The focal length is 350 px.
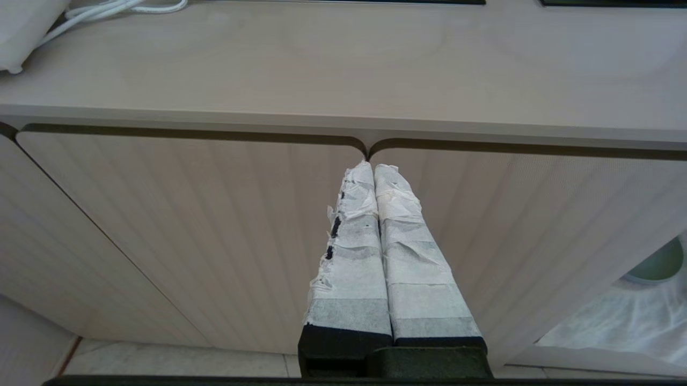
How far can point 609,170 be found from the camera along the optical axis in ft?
1.192

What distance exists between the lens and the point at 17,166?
0.433 metres

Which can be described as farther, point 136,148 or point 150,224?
point 150,224

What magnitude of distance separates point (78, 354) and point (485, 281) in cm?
121.9

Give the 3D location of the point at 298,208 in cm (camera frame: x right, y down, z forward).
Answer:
(-5.9, 1.7, 45.3)

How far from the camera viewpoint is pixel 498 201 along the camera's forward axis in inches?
16.29

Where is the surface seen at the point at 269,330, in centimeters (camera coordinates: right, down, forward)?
(-18.3, 32.8, 84.8)

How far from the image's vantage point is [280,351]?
0.988 metres

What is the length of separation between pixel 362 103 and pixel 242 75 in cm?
14.0

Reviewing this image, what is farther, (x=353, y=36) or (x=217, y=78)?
(x=353, y=36)

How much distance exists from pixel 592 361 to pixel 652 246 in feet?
2.107

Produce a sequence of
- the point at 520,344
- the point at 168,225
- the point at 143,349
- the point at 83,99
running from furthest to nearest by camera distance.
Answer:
the point at 143,349 > the point at 520,344 > the point at 168,225 > the point at 83,99

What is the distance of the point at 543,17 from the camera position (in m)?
0.482

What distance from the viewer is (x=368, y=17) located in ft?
1.578

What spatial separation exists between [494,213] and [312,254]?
269 millimetres

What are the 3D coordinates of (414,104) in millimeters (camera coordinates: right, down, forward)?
(71, -92, 354)

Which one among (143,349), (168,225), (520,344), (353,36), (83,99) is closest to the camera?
(83,99)

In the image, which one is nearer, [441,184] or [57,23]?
[441,184]

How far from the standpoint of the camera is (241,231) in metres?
0.506

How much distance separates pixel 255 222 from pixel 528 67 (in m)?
0.392

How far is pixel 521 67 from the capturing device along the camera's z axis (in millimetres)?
401

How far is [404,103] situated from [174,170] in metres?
0.275

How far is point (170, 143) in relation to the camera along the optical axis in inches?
14.79
